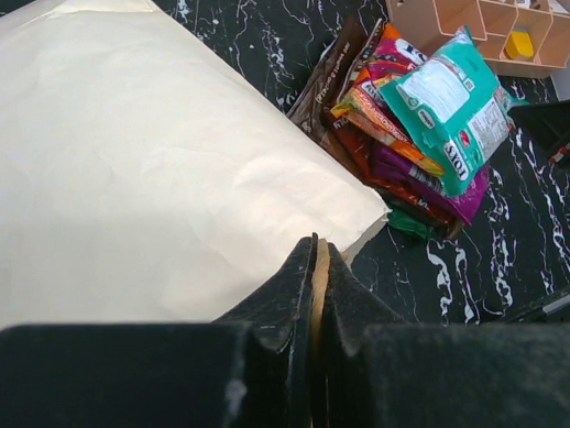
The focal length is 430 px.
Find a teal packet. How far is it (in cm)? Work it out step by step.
Location: (452, 105)
Edge pixels: (423, 64), (489, 156)
Apparent size = √((489 − 423)² + (156 − 64)²) = 113 px
Actual size ≈ 12.4 cm
Depth = focal length × actual size ÷ apparent size = 430 × 12.4 ÷ 113 = 47.2 cm
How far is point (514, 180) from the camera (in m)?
0.67
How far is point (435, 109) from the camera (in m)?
0.43
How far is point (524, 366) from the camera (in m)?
0.03
